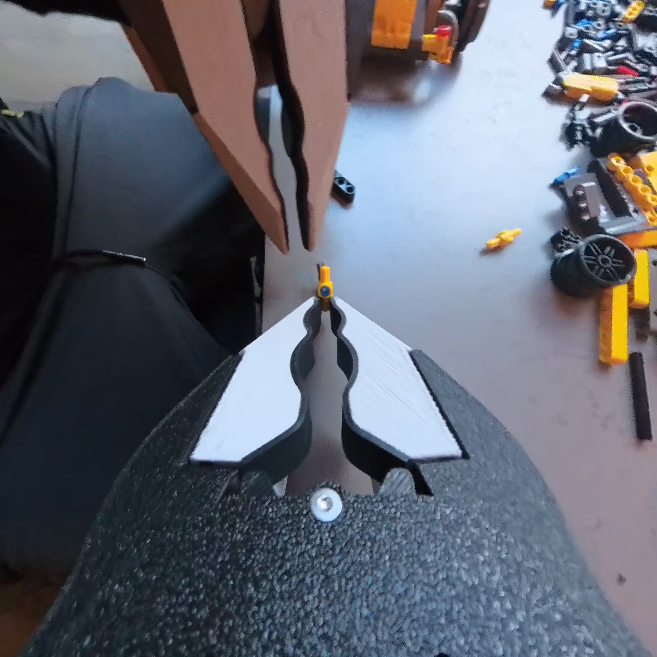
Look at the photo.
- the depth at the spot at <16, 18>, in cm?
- Depth: 117.2 cm.
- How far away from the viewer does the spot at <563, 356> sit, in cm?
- 15.6 cm, roughly.
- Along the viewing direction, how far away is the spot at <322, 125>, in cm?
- I'd say 11.6 cm.
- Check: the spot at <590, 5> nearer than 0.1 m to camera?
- no
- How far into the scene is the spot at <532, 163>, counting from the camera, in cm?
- It's 19.0 cm away.
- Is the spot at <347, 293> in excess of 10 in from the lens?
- no
